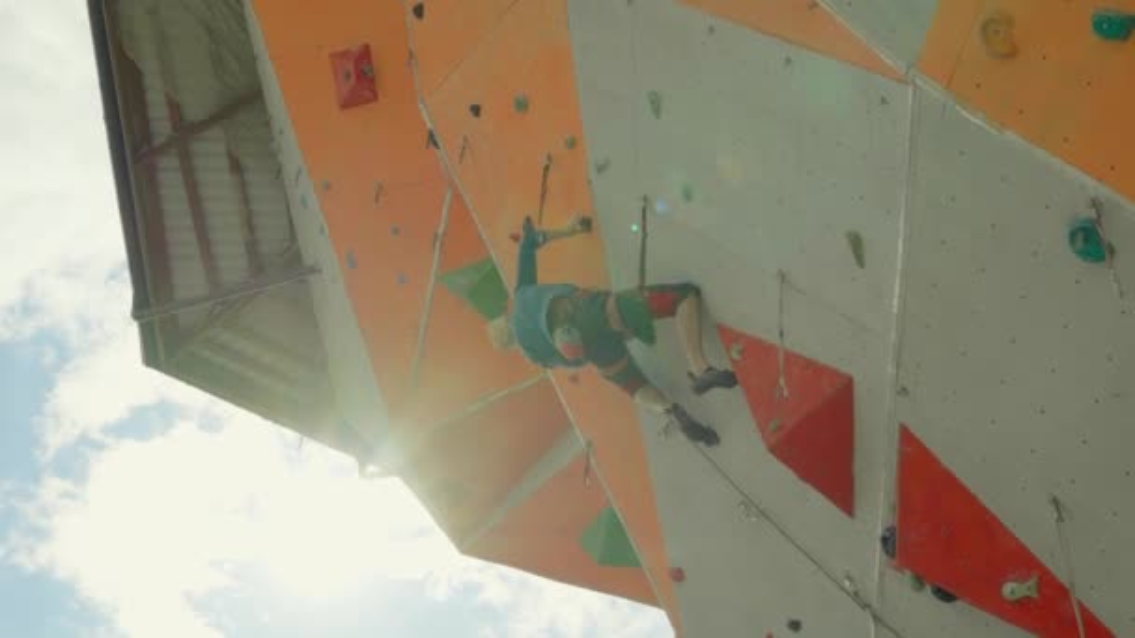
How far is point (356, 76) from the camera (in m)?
5.922
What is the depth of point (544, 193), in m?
4.742
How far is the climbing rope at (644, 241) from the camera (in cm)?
431.6
